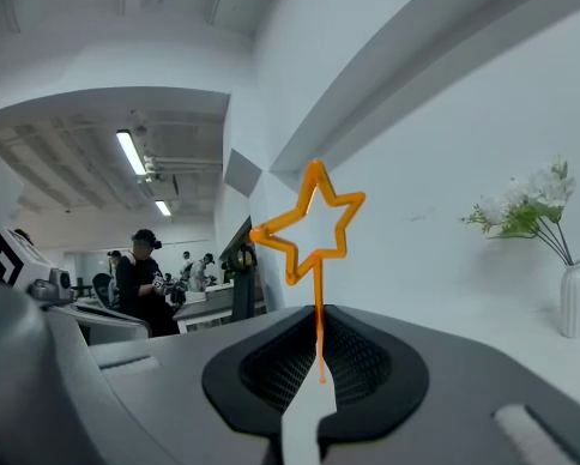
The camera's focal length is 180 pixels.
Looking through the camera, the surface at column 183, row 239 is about 535.7 cm away.
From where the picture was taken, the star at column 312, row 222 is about 88.9 cm away.
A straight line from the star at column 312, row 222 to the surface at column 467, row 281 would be 68.5 cm long.
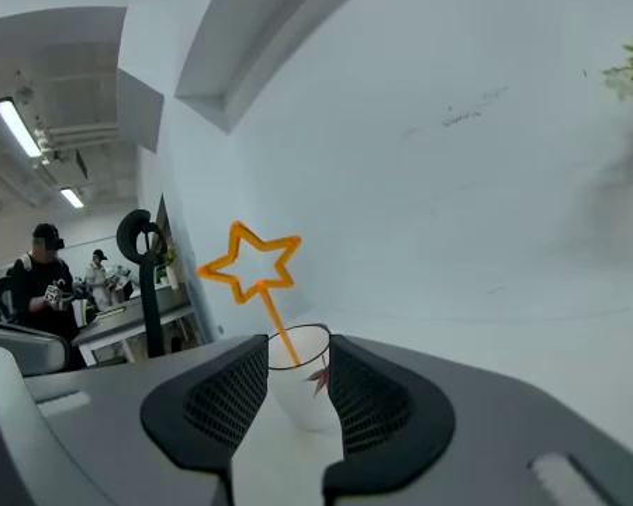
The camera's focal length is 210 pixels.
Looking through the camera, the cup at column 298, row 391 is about 17.6 cm away.
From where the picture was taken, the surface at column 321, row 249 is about 45.3 cm away.
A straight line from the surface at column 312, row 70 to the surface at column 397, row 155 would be 24.4 cm long.
